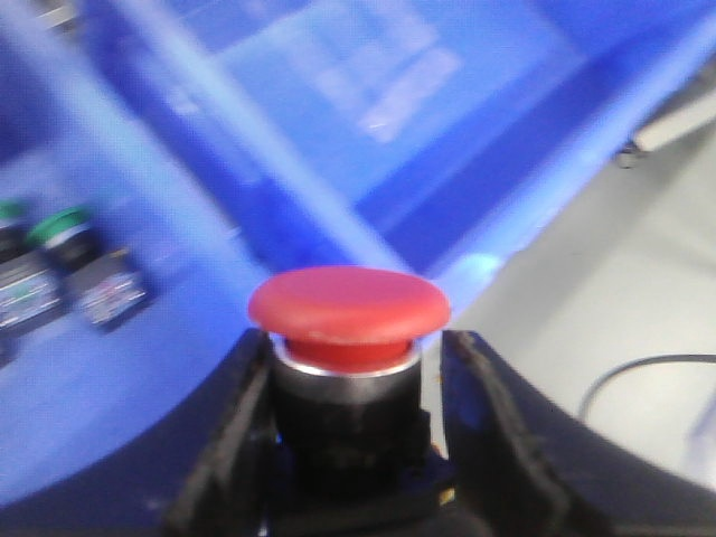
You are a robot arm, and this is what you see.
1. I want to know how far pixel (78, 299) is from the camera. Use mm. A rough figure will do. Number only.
344
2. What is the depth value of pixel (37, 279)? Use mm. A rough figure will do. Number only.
336
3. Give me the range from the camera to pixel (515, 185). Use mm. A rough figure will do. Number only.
503
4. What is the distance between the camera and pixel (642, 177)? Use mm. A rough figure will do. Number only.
1327
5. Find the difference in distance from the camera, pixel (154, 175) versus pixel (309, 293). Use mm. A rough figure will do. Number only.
151
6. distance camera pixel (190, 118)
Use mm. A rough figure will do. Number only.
278
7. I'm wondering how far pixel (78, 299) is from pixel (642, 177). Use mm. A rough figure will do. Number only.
1317
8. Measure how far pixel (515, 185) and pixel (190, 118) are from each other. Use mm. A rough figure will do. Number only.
320
